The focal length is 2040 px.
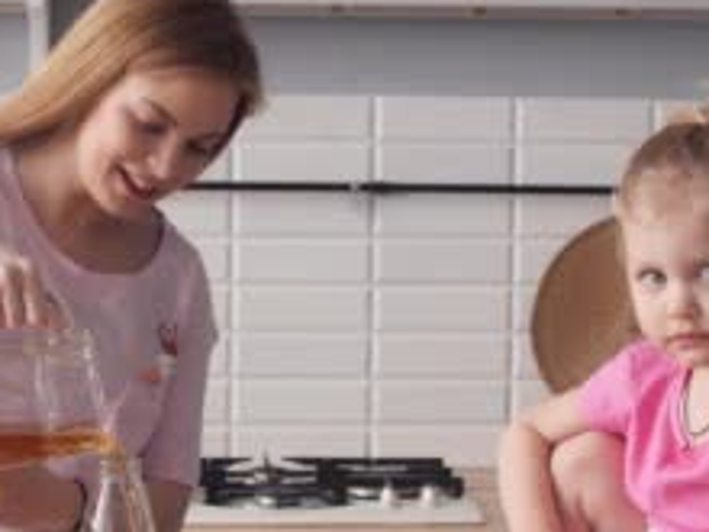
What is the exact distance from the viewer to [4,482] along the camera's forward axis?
188cm

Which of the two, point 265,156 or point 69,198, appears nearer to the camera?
point 69,198

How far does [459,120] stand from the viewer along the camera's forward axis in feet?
11.9

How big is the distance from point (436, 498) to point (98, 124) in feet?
4.54

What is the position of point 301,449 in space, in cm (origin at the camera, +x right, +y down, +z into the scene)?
(-9, 33, 363)

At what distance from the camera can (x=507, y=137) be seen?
3.65 m

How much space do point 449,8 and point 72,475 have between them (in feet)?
5.63

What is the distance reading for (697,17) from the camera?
3.66 meters

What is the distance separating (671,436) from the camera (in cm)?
190

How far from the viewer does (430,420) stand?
364cm

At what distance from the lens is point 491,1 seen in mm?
3488

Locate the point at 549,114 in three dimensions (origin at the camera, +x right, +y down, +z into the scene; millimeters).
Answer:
(344, -268, 3647)

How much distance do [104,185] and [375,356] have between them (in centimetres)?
168

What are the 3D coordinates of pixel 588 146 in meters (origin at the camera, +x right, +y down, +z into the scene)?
(0.41, -0.21, 3.65)

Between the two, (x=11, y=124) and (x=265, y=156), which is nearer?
(x=11, y=124)

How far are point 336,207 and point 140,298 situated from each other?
152 cm

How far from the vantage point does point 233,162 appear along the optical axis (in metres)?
3.60

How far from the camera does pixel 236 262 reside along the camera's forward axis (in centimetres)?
361

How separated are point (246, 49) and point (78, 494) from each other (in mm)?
470

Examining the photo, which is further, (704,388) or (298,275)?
(298,275)

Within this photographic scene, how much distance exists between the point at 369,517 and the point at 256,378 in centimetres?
59
